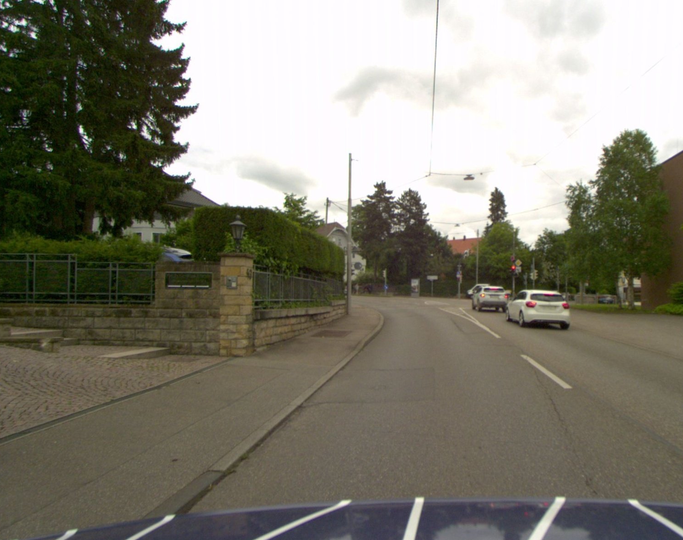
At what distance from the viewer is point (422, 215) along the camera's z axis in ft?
208

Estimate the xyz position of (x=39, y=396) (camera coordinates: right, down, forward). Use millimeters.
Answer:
(-3919, 1708, 6390)

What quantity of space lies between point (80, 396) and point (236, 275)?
3371 mm

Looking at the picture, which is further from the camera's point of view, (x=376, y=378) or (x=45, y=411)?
(x=376, y=378)

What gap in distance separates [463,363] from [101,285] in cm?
786

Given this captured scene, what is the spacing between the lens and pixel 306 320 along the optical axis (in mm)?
12990

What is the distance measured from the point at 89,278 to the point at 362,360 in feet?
19.8

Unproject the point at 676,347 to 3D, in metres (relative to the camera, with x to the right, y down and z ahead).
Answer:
(9.19, 2.10, 9.81)

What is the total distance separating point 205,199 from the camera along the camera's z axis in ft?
170

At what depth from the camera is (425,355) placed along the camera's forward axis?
9844 millimetres

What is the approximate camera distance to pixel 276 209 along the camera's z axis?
25.8 meters

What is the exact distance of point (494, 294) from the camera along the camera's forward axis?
77.5ft

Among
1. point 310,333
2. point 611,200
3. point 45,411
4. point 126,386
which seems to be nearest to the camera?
point 45,411

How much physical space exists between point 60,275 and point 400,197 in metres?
58.7

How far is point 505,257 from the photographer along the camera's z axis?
183 ft

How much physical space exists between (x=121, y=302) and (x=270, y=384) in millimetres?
4403

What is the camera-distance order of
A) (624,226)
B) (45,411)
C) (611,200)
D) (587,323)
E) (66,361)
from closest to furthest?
(45,411) < (66,361) < (587,323) < (624,226) < (611,200)

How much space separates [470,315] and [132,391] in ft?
58.1

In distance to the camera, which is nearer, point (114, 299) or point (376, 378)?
point (376, 378)

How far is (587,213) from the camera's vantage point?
968 inches

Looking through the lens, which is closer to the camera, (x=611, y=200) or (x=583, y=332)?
(x=583, y=332)

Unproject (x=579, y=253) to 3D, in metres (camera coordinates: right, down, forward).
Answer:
(14.97, -1.09, 23.75)

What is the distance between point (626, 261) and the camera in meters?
21.3
